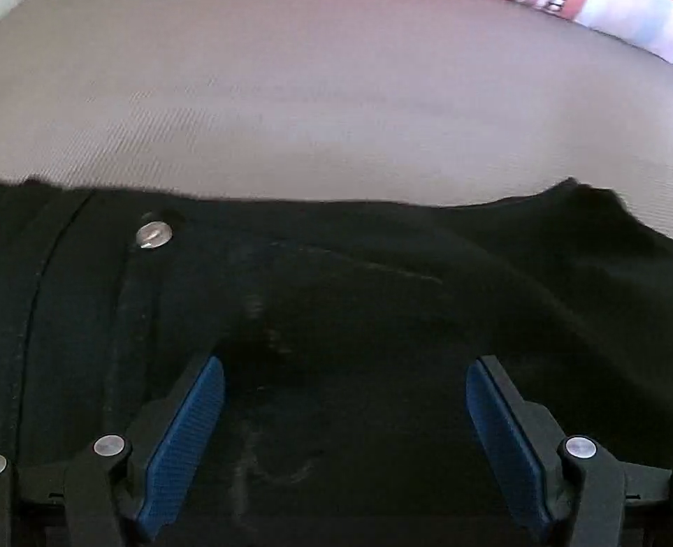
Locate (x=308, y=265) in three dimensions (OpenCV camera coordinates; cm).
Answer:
(-0.9, -0.3, 13.7)

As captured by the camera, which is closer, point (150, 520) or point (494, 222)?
point (150, 520)

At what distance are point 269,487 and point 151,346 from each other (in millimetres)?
53

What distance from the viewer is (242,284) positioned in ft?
0.430

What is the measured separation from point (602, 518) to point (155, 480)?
7.8 centimetres

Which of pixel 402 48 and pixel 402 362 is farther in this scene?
pixel 402 48

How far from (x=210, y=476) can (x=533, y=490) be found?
0.082 meters

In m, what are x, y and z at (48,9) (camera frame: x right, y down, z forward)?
(-0.288, -0.254, 0.293)

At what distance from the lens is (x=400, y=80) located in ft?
0.830

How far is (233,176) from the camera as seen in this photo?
19.5cm

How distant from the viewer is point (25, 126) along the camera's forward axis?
7.96 inches

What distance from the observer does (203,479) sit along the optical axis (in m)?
0.104

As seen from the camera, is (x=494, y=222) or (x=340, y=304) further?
(x=494, y=222)

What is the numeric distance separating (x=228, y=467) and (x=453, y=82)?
10.21 inches

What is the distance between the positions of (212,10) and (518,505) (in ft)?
1.194

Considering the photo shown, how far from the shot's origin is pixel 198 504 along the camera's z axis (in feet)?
0.329

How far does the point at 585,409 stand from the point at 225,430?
0.119 m

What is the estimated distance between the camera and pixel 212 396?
0.344 ft

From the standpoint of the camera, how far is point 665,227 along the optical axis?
0.212 meters

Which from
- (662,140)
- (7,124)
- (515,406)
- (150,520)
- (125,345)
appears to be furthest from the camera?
(662,140)

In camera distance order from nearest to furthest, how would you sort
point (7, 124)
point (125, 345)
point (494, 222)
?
point (125, 345)
point (494, 222)
point (7, 124)

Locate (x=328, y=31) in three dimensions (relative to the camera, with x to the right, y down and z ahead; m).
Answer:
(-0.006, -0.177, 0.280)

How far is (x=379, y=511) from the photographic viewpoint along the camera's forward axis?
0.103 m
